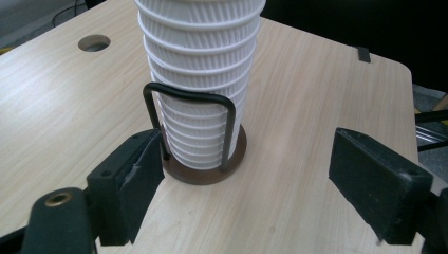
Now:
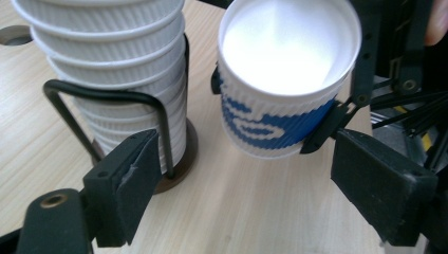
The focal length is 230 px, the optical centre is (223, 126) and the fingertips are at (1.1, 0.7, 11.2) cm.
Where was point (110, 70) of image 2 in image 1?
[201, 76]
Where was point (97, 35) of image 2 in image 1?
[201, 51]
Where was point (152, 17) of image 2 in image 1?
[240, 37]
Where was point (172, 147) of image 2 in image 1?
[231, 143]
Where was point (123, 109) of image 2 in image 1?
[201, 108]
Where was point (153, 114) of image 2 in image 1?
[224, 113]
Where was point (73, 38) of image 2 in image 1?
[183, 52]
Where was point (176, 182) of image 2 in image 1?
[227, 175]
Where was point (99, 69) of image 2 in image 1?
[194, 75]
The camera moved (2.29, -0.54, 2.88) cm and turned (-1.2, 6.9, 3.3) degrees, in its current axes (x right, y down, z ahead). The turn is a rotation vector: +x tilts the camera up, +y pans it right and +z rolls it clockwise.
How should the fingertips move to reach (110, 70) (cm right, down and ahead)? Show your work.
Match in image 1: (201, 76)
Lens distortion: small
Without the rotation = (201, 76) rotated by (1.2, -6.9, -3.3) degrees = (169, 72)
Parallax in x = 169 - 110 = 59 px
Pixels from centre = 169 - 223 = -54 px
Depth = (focal length * move right - pixels from centre * move ahead) / parallax = (230 * 2.29 - (-54) * 2.88) / 59 = (526.7 - (-155.52)) / 59 = 682.22 / 59 = 11.6 cm
Right of the camera = (x - centre x) * depth / focal length = (110 - 223) * 11.6 / 230 = -5.7 cm
Down from the camera = (y - centre y) * depth / focal length = (70 - 126) * 11.6 / 230 = -2.8 cm
Offset = (right, down, depth) - fingertips = (-5.7, -2.8, 11.6) - (1.1, 0.7, 11.2) = (-6.8, -3.5, 0.4) cm
If I closed now, would that point be between the fingertips? no
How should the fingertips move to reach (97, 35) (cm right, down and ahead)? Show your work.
Match in image 1: (201, 51)
Lens distortion: small
Without the rotation = (201, 51) rotated by (1.2, -6.9, -3.3) degrees = (168, 46)
Parallax in x = 168 - 97 = 71 px
Pixels from centre = 168 - 223 = -55 px
Depth = (focal length * move right - pixels from centre * move ahead) / parallax = (230 * 2.29 - (-55) * 2.88) / 71 = (526.7 - (-158.4)) / 71 = 685.1 / 71 = 9.6 cm
Right of the camera = (x - centre x) * depth / focal length = (97 - 223) * 9.6 / 230 = -5.3 cm
Down from the camera = (y - centre y) * depth / focal length = (35 - 126) * 9.6 / 230 = -3.8 cm
Offset = (right, down, depth) - fingertips = (-5.3, -3.8, 9.6) - (1.1, 0.7, 11.2) = (-6.4, -4.5, -1.6) cm
If I closed now, would that point be between the fingertips? no
